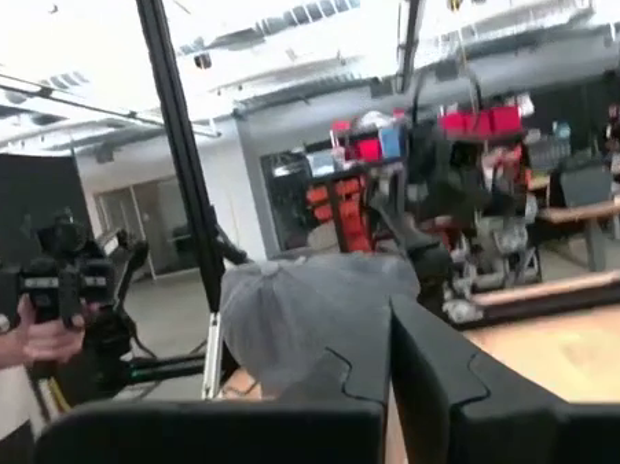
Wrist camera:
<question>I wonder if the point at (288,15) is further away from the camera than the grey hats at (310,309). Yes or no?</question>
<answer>yes</answer>
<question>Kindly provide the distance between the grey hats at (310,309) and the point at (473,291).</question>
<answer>About 229.0 centimeters.</answer>
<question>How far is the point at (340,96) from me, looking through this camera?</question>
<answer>The depth is 546.3 centimeters.</answer>
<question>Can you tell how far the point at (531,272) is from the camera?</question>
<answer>Approximately 237.8 centimeters.</answer>
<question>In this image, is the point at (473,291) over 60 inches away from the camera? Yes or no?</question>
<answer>yes</answer>
